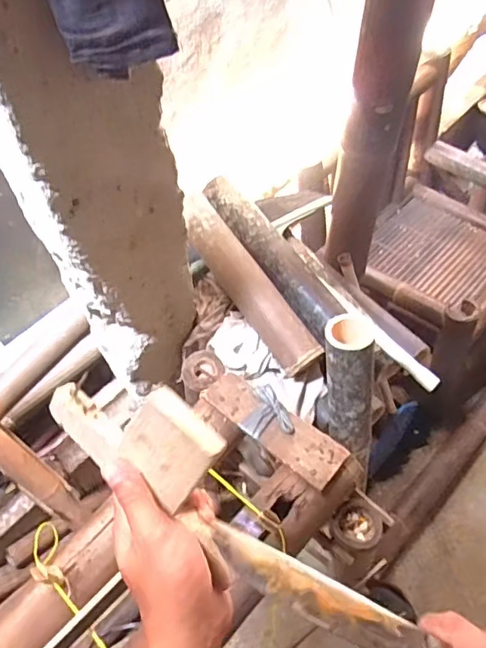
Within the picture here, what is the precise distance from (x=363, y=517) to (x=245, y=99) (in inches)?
58.65

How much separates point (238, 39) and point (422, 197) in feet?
2.565

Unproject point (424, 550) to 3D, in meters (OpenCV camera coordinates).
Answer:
(0.493, 0.616, 1.396)

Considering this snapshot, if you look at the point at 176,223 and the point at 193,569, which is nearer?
the point at 193,569

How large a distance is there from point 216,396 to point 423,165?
55.05 inches

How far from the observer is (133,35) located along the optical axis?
1.388 feet

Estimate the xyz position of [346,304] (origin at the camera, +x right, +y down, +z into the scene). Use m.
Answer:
(0.183, -0.034, 0.907)

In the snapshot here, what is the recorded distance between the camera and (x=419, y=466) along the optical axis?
150.4 centimetres

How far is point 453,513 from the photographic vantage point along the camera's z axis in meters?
1.449

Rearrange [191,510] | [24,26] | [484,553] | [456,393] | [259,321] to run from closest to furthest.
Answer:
[191,510]
[24,26]
[259,321]
[484,553]
[456,393]

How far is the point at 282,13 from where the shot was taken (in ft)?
5.485

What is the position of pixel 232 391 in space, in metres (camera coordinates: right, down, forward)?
(-0.013, 0.083, 0.632)

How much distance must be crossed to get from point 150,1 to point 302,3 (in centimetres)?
154.4

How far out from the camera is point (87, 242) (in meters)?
0.627

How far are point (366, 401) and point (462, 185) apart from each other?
146.1cm

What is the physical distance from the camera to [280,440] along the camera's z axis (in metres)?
0.587

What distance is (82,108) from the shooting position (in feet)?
1.697

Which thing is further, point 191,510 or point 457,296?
point 457,296

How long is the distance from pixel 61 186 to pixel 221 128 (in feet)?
4.111

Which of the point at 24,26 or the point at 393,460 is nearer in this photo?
the point at 24,26

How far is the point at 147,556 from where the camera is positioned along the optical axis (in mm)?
329

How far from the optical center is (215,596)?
1.128 ft

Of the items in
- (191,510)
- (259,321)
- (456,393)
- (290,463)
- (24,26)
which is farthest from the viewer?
(456,393)
